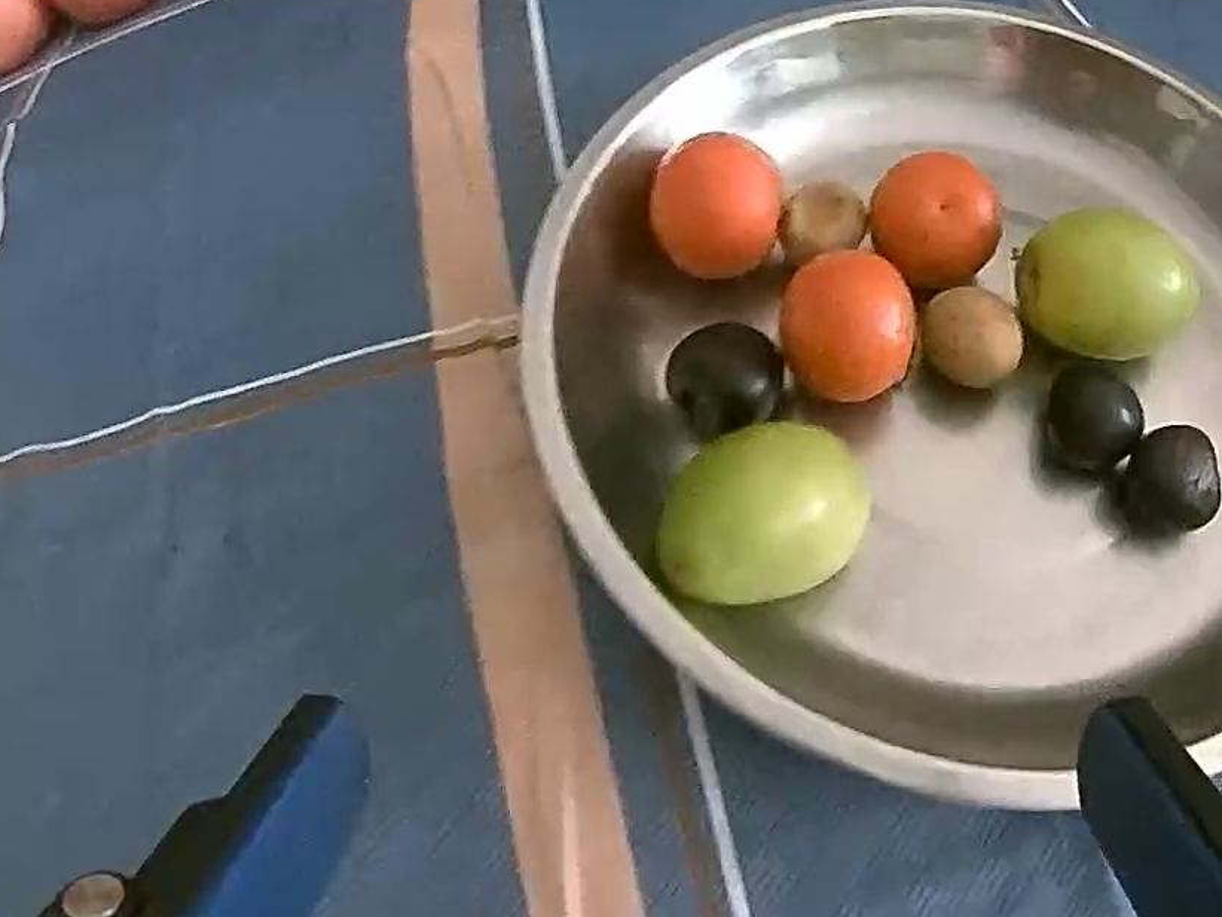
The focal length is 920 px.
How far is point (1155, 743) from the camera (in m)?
0.09
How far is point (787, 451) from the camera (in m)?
0.19
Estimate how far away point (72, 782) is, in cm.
18.6
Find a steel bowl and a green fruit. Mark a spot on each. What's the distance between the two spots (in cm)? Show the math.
Steel bowl: at (998, 601), depth ≈ 20.7 cm
Green fruit: at (766, 513), depth ≈ 18.2 cm
Gap in the image plane ≈ 6.1 cm
Depth gap = 20.7 − 18.2 = 2.5 cm
Straight-line distance = √(gap in the image plane² + depth gap²) = √(6.1² + 2.5²) = 6.6 cm
